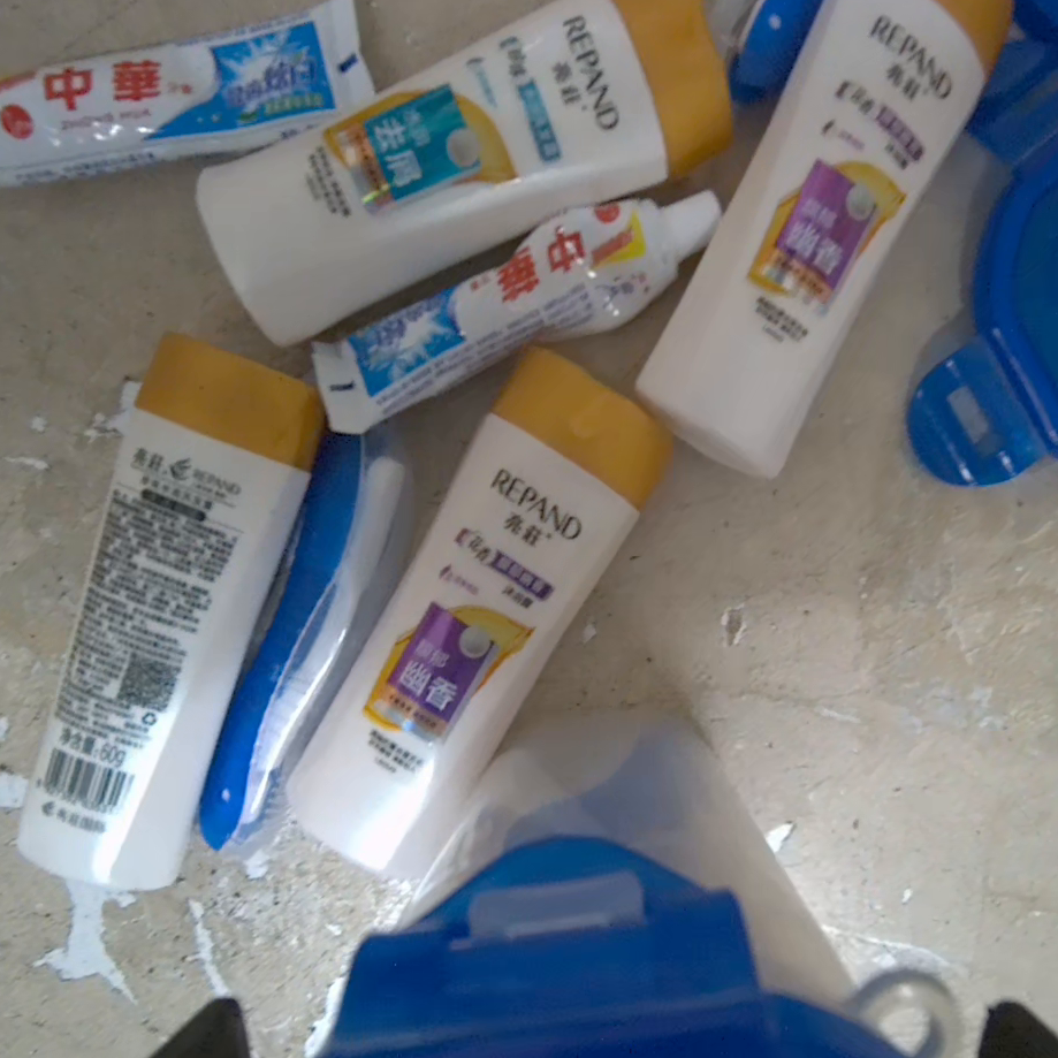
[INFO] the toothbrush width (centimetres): 2
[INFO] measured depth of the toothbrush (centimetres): 19
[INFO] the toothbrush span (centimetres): 10
